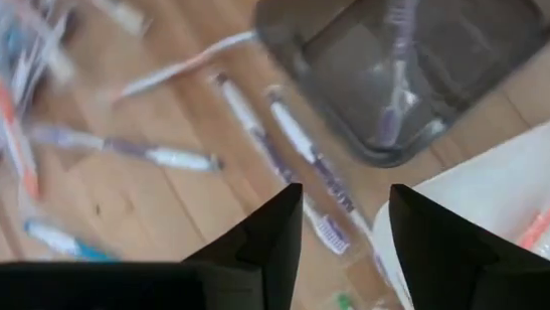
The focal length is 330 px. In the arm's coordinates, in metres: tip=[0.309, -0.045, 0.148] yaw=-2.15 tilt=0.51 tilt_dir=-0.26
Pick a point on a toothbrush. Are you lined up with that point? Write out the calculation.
Toothbrush: at (46, 134)
Going straight down, the gripper lands at: (362, 188)
Error right in the picture ≈ -0.307 m
Error up in the picture ≈ 0.049 m
Picture right, in the arm's axes = (cos(yaw), sin(yaw)) = (cos(-2.15), sin(-2.15)) = (-0.547, -0.837)
Picture up, in the arm's axes = (-sin(yaw), cos(yaw)) = (0.837, -0.547)
Move = error right × picture right + error up × picture up = -0.307 × (-0.547, -0.837) + 0.049 × (0.837, -0.547) = (0.209, 0.230) m
New position = tip + move = (0.309, -0.045) + (0.209, 0.230) = (0.518, 0.185) m
Length of the move = √(0.209² + 0.230²) = 0.311 m
Lined up (within 0.02 m)? 0.311 ≥ 0.02, so no
